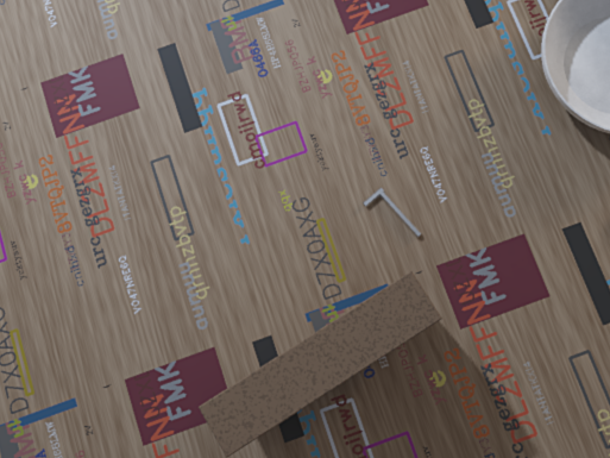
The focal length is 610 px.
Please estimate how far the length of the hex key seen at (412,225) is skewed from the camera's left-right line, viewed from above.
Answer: approximately 50°
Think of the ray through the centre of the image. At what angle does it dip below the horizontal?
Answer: approximately 81°
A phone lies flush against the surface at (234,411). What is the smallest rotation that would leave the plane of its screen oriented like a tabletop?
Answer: approximately 0°
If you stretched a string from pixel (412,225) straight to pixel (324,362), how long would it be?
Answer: approximately 16.3 cm
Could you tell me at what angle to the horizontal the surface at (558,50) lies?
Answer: approximately 32°
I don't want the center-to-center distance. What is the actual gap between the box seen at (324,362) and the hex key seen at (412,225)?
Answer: approximately 3.7 cm
